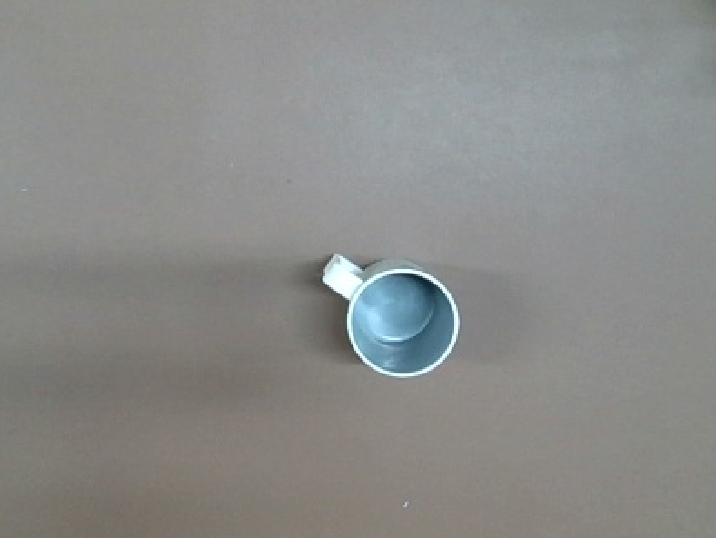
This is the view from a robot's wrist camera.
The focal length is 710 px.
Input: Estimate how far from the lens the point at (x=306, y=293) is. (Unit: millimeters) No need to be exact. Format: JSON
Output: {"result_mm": 610}
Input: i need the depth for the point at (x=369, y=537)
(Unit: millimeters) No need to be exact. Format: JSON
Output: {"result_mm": 641}
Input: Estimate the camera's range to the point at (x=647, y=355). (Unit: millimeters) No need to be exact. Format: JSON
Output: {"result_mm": 624}
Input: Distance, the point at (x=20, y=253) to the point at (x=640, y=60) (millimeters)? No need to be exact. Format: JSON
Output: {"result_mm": 547}
